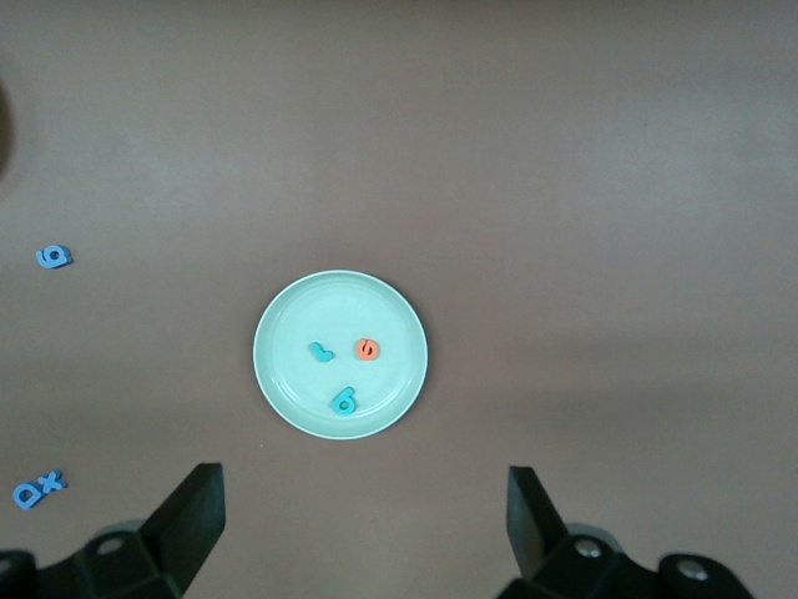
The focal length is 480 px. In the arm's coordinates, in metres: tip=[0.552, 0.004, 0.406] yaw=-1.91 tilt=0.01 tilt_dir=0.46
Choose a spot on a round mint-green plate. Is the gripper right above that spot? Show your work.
Round mint-green plate: at (333, 308)
Where the gripper would land: (392, 316)
Offset right in the picture ≈ -0.069 m
Offset up in the picture ≈ 0.009 m
Picture right, in the arm's axes = (cos(yaw), sin(yaw)) = (cos(-1.91), sin(-1.91)) = (-0.333, -0.943)
Picture up, in the arm's axes = (-sin(yaw), cos(yaw)) = (0.943, -0.333)
Move = offset right × picture right + offset up × picture up = -0.069 × (-0.333, -0.943) + 0.009 × (0.943, -0.333) = (0.031, 0.062) m
Target = tip + move = (0.552, 0.004) + (0.031, 0.062) = (0.583, 0.066) m
Length of the move = √(0.031² + 0.062²) = 0.069 m
Lined up (within 0.02 m)? 0.069 ≥ 0.02, so no
